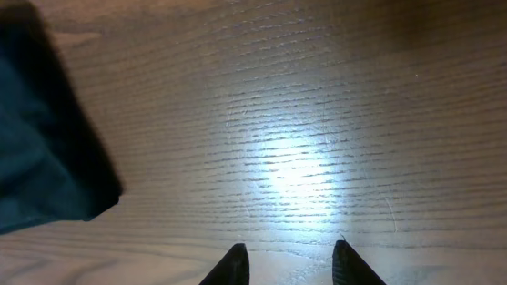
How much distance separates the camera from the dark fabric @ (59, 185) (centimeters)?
20.3 cm
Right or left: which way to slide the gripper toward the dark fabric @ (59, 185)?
left
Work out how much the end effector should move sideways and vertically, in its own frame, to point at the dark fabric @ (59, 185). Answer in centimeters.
left by 15.9 cm, down by 3.1 cm
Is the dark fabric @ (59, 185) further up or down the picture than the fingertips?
up
